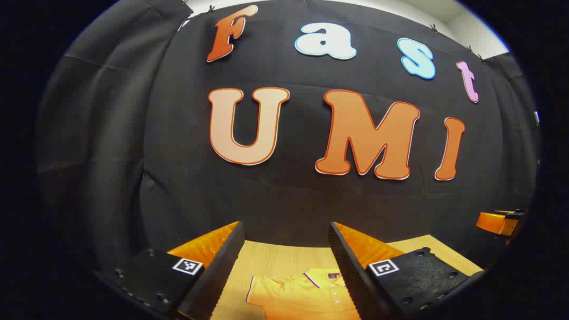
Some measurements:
Operator: Looking at this photo, what's the depth of the pale wooden table at (276, 259)?
Options: 16.5 cm | 53.8 cm | 29.8 cm | 97.0 cm
Robot: 53.8 cm
Operator: Camera-wise, the spot at (259, 219) or the spot at (386, 142), which is closer?
Options: the spot at (386, 142) | the spot at (259, 219)
Robot: the spot at (386, 142)
Operator: depth of the spot at (318, 211)
Options: 60.3 cm | 123.5 cm | 29.4 cm
Robot: 60.3 cm
Operator: Give an estimate of the distance between the spot at (199, 36) and the pale wooden table at (276, 259).
Options: 58.2 cm | 118.7 cm
Robot: 118.7 cm
Operator: The spot at (200, 89) is less than 100 cm from camera, true?
Options: Yes | No
Robot: Yes
